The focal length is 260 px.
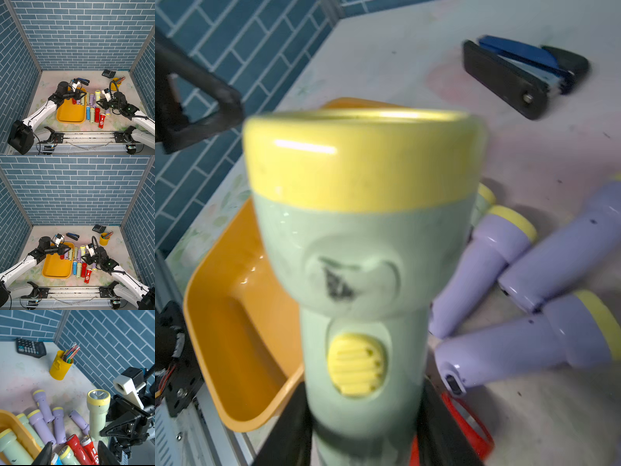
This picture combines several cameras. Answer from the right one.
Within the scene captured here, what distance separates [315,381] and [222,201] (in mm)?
602

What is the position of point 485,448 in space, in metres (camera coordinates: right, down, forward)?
(0.067, 0.140, 0.187)

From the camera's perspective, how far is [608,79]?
0.315m

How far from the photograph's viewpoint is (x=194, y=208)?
60.3 centimetres

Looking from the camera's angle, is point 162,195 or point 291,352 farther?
point 162,195

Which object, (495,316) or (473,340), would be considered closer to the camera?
(473,340)

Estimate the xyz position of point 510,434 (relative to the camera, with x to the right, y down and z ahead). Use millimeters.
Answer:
(92, 144, 208)

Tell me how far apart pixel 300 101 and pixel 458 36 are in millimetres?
352

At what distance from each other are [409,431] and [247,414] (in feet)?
0.764

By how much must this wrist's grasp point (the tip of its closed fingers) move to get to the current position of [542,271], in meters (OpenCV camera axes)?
(0.130, -0.025, 0.127)

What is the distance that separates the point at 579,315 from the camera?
0.631ft

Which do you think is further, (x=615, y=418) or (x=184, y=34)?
(x=184, y=34)

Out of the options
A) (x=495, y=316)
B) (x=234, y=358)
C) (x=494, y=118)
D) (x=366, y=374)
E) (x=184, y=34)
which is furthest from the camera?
(x=184, y=34)

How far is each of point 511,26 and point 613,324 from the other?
40.9cm

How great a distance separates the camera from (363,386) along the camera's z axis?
0.214 ft

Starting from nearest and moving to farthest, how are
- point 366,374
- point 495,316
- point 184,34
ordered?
point 366,374 < point 495,316 < point 184,34

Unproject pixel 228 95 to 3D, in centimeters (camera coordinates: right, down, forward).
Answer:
(-9.6, -7.7, 14.8)

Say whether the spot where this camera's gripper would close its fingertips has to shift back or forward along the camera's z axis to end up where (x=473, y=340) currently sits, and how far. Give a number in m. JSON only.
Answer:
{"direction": "forward", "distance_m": 0.125}

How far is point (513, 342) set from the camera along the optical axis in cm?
20.5

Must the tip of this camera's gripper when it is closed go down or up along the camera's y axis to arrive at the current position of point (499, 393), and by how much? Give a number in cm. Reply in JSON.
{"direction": "down", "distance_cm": 6.9}

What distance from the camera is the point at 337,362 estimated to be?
63 mm

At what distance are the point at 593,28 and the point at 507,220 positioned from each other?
0.942 feet

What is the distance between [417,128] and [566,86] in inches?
13.84

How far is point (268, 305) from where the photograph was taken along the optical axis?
0.356 m

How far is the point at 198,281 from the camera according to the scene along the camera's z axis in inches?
13.37

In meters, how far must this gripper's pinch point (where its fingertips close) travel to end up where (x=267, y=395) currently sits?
0.245

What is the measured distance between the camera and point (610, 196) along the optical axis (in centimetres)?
21.8
